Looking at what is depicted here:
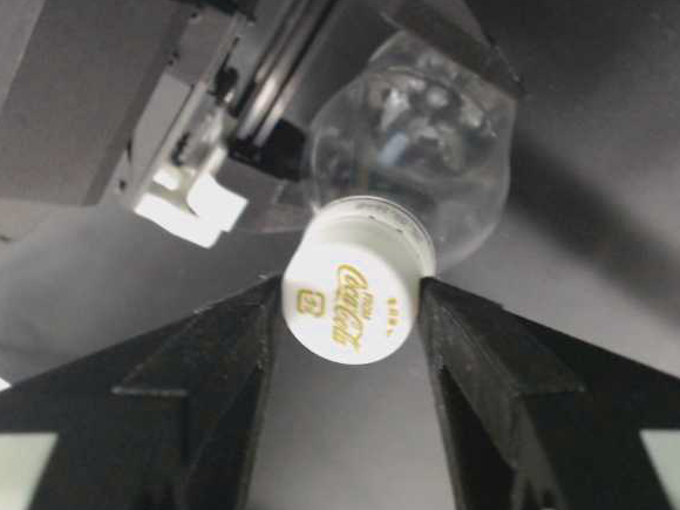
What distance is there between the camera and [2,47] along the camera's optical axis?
15.1 centimetres

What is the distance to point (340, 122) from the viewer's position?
0.221 m

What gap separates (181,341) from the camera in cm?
10.7

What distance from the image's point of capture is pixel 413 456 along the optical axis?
1.406 feet

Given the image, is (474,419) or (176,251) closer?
(474,419)

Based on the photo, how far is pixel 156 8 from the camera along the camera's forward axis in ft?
0.522

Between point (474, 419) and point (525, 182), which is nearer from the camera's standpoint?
point (474, 419)

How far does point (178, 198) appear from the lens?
276mm

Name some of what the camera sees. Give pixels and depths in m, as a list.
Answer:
- small round white plastic cap (353, 296): 0.158 m

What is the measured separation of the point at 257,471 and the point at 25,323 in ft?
0.543

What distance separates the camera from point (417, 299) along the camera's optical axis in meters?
0.160

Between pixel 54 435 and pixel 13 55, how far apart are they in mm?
98

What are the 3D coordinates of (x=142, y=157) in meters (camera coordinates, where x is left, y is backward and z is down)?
(0.067, -0.261, -0.033)

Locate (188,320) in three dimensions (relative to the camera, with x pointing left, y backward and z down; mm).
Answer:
(24, -119, 10)

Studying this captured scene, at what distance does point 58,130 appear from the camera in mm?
165

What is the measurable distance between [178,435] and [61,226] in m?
0.358

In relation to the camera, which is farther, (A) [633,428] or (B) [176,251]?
(B) [176,251]

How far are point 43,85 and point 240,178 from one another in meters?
0.109
